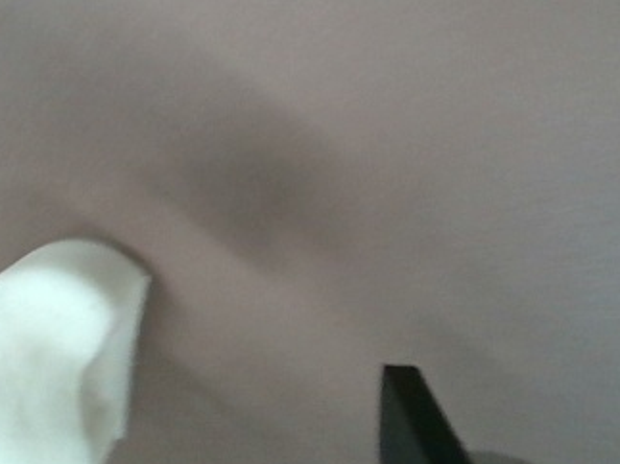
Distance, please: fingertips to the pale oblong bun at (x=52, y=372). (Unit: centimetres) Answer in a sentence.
That's about 3.5 cm.

